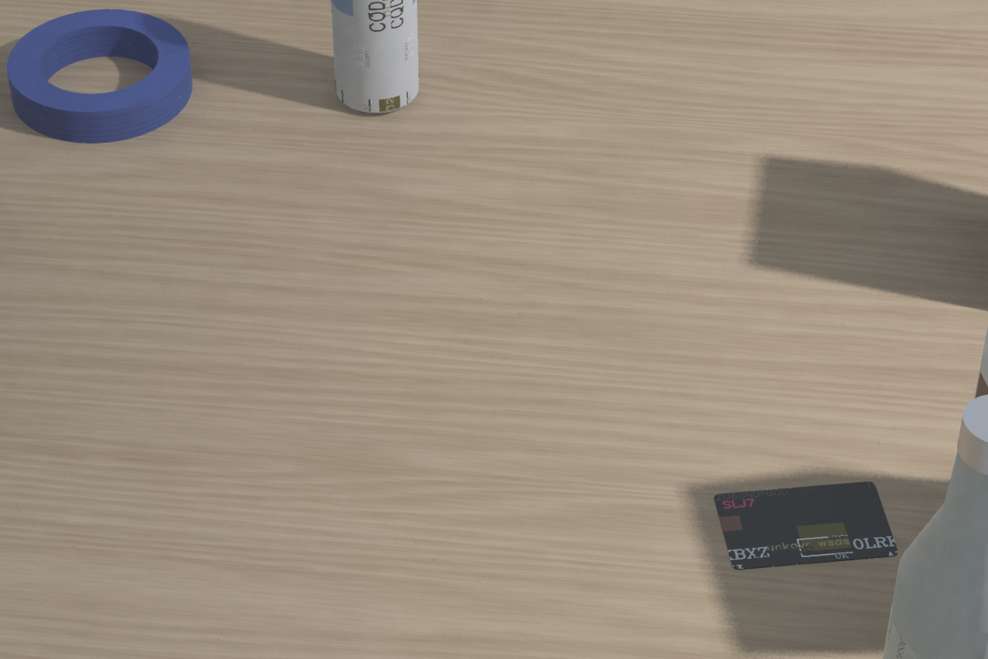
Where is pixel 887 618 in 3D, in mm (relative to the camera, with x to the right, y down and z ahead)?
(195, 143, 1159)

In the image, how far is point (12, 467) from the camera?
4.061 ft

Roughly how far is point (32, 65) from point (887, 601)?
0.652 m

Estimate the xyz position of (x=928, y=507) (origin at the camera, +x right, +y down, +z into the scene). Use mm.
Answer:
(226, 93, 1217)

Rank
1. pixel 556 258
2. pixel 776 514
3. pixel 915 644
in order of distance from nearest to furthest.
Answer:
pixel 915 644 → pixel 776 514 → pixel 556 258

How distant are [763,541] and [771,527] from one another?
0.036 ft

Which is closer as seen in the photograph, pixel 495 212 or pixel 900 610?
pixel 900 610

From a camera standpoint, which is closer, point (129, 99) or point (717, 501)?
point (717, 501)

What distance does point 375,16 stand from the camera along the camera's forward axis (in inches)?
56.16

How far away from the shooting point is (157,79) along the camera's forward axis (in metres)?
1.466

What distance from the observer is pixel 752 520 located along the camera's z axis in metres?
1.208

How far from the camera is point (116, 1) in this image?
1577 millimetres

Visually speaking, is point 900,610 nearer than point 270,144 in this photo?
Yes

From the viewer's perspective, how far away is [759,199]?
4.640ft

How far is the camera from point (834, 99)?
1.494m

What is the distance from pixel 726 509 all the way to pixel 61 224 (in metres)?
0.448

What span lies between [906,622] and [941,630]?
0.063 ft

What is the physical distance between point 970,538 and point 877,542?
24.4 centimetres

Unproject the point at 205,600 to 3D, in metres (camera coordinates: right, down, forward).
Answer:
(-0.144, 0.135, 1.166)

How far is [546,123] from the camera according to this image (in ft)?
4.833

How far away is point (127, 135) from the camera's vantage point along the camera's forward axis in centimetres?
145.7

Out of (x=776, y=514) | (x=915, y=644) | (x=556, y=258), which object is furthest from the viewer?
(x=556, y=258)

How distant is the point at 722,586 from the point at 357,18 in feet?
1.489
